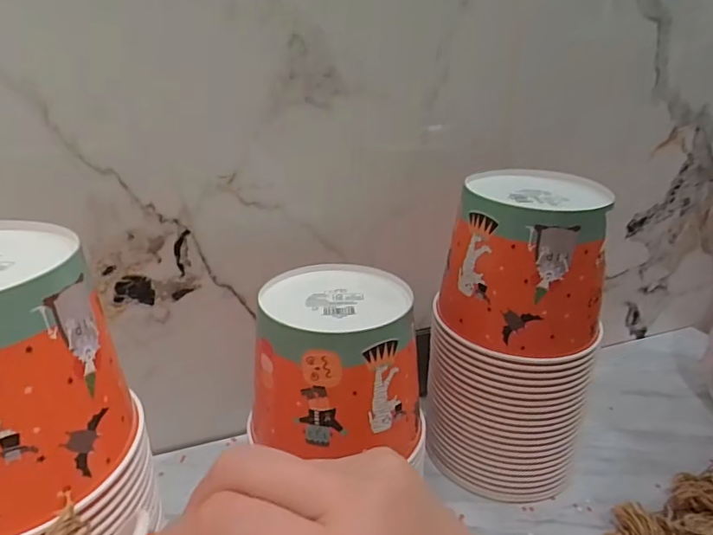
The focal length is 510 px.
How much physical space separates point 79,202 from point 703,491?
632mm

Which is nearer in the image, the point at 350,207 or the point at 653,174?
the point at 350,207

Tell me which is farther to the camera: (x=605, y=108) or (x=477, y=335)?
(x=605, y=108)

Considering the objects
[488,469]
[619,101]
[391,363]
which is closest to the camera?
[391,363]

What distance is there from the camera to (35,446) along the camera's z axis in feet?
0.890

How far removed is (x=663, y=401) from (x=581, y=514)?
26.7 cm

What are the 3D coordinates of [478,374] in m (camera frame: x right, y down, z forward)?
(0.114, 0.100, 0.479)

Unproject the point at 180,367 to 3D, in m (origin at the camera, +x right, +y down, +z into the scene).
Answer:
(-0.187, 0.106, 0.544)

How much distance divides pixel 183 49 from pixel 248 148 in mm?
101

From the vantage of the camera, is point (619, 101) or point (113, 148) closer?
point (113, 148)

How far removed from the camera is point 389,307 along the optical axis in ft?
1.385

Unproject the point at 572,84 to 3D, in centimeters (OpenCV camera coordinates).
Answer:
(31.2, -26.4, 74.0)

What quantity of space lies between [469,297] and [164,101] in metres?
0.324

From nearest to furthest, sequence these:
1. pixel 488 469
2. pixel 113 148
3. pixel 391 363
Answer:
1. pixel 391 363
2. pixel 113 148
3. pixel 488 469

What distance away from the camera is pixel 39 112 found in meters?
0.427

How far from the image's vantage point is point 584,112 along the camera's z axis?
730 millimetres

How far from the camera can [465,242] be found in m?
0.463

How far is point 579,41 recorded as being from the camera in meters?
0.715

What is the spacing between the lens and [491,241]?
0.439m

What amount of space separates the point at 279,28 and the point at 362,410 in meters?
0.341

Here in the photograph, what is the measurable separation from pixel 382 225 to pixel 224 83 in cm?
22.0

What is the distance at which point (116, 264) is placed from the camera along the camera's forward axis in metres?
0.490

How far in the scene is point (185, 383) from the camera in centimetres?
54.9
